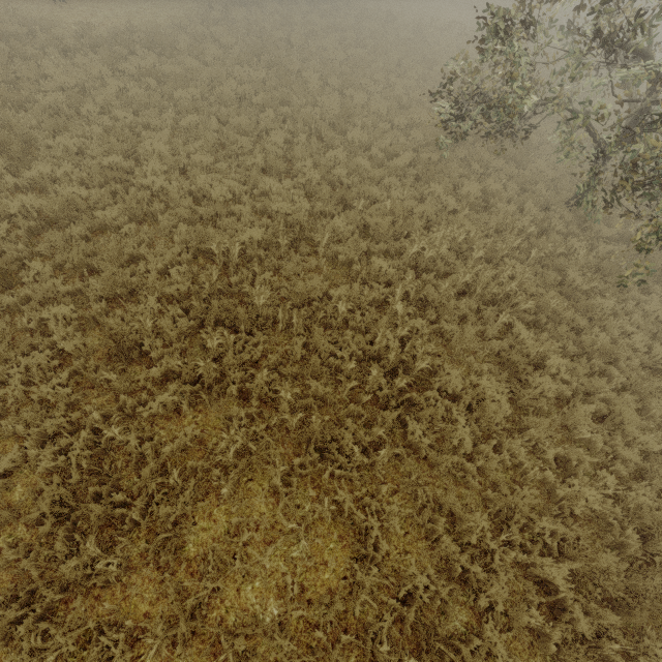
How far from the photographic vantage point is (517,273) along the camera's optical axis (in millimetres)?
8125

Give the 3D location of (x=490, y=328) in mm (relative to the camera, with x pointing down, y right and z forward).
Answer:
(-59, 3640, 7539)

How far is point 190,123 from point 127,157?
217cm

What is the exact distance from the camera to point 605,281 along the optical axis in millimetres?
9492

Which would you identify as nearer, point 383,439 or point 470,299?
point 383,439

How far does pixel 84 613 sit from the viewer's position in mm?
3809

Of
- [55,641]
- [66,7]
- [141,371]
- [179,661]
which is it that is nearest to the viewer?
[55,641]

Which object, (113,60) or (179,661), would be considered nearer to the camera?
(179,661)

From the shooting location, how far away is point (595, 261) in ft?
30.4

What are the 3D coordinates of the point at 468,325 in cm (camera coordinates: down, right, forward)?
(-12, 283, 683)

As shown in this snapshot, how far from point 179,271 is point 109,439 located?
11.6 ft

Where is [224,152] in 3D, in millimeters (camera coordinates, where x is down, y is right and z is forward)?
(-5306, -3153, 9844)

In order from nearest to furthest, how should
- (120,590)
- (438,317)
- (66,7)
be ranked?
(120,590), (438,317), (66,7)

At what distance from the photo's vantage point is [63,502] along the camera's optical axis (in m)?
4.25

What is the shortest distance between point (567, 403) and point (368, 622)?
5.59 m

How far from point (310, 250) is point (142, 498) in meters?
6.08

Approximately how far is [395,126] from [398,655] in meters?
15.3

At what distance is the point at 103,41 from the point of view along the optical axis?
1240 cm

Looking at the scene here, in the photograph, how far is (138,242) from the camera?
7.34m

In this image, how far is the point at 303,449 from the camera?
5.43 m

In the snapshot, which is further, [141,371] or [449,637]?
[141,371]

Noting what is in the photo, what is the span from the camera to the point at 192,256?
24.4ft

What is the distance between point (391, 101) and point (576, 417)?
13562 mm
